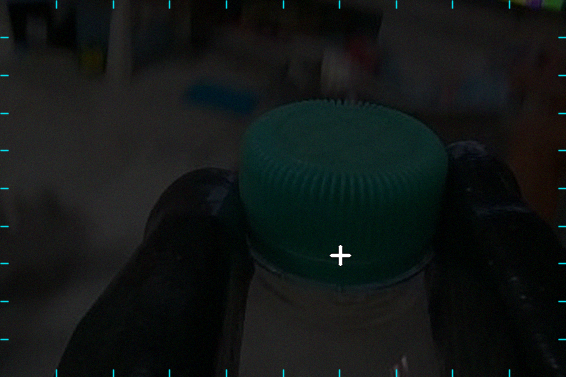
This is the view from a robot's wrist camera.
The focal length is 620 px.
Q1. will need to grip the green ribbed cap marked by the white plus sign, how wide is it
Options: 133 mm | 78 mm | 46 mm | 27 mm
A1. 27 mm

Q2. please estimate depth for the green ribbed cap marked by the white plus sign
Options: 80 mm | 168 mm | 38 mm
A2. 80 mm

